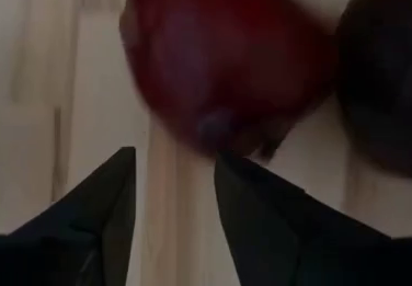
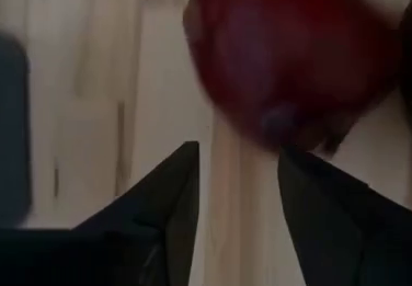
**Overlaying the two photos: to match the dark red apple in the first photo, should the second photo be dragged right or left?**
left

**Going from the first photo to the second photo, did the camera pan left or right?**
left

